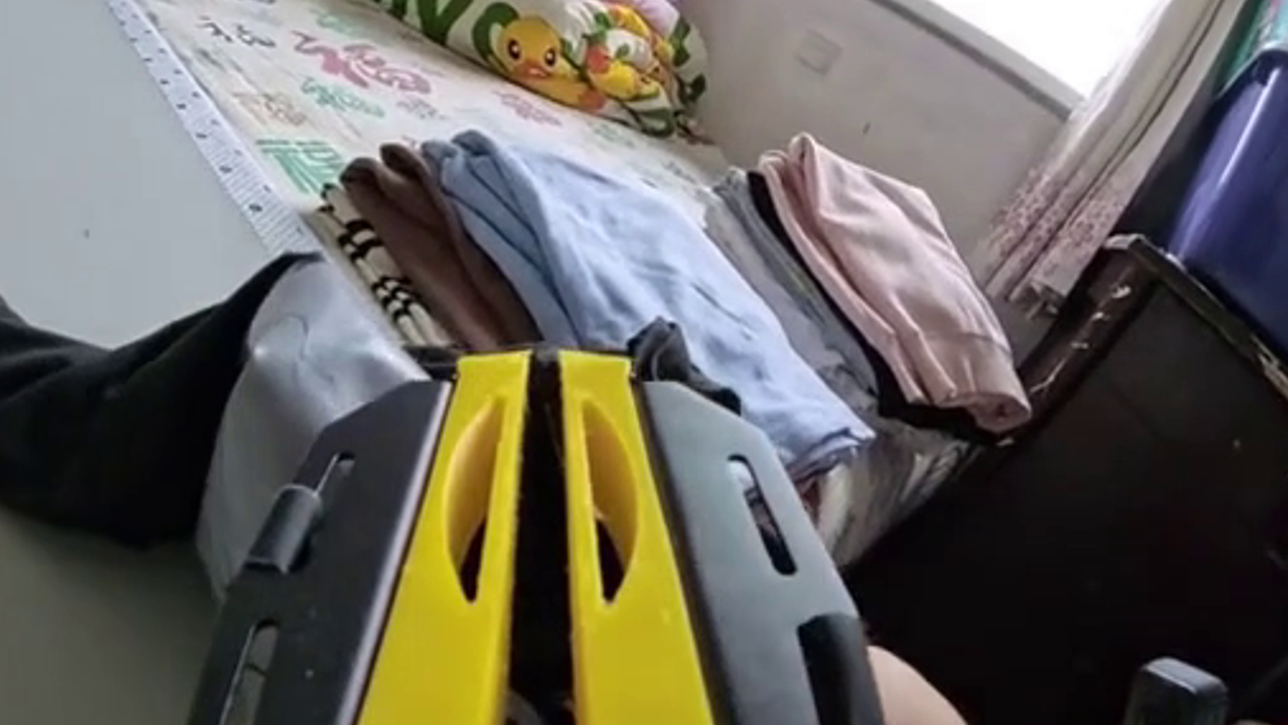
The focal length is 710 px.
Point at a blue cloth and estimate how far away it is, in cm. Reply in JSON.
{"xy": [591, 258], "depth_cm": 59.9}
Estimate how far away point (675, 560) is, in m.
0.084
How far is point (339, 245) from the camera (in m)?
0.609
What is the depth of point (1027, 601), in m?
0.969
